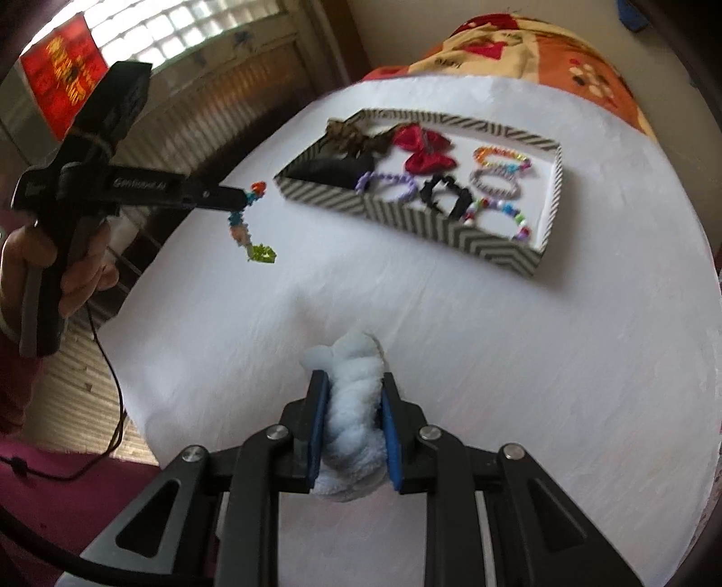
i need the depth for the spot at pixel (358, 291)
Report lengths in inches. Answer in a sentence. The spot at pixel (358, 291) is at a depth of 9.7 inches.
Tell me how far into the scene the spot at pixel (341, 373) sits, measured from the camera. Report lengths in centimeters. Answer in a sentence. Seen from the camera, the spot at pixel (341, 373) lies at a depth of 12.5 centimeters.
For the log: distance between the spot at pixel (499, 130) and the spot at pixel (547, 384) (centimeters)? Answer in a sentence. Measured in 3D, the distance from the spot at pixel (499, 130) to the spot at pixel (547, 384) is 33.1 centimeters.
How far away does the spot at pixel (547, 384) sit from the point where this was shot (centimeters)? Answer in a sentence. From the viewpoint of this photo, the spot at pixel (547, 384) is 16.1 centimeters away.
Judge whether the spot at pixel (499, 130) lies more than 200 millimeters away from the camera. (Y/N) Y
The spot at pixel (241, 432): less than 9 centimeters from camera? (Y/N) N
